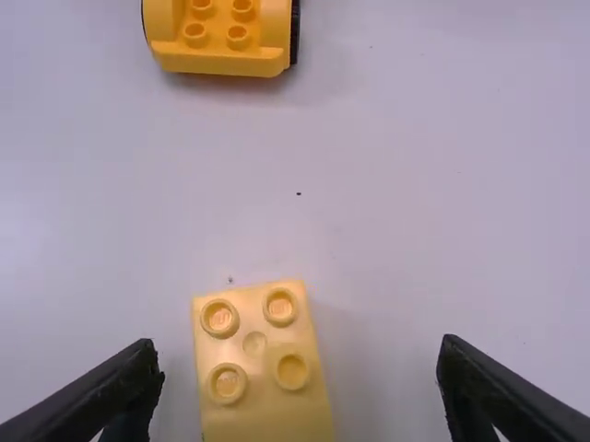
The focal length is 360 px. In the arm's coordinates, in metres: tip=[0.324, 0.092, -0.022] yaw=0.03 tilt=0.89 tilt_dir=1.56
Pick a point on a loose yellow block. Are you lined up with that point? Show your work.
Loose yellow block: pixel (258, 386)
Spot straight below the gripper: (298, 357)
Offset right in the picture: about -0.010 m
Offset up in the picture: about -0.008 m
Picture right, in the arm's axes = (cos(yaw), sin(yaw)) = (cos(0.03), sin(0.03)) = (1.000, 0.030)
Picture up, in the arm's axes = (-sin(yaw), cos(yaw)) = (-0.030, 1.000)
Move = offset right * picture right + offset up * picture up = -0.010 * (1.000, 0.030) + (-0.008) * (-0.030, 1.000) = (-0.010, -0.008) m
Target = tip + move = (0.324, 0.092) + (-0.010, -0.008) = (0.314, 0.084) m
Length of the move = sqrt((-0.010)^2 + (-0.008)^2) = 0.013 m
Lined up (within 0.02 m)? 0.013 < 0.02, so yes
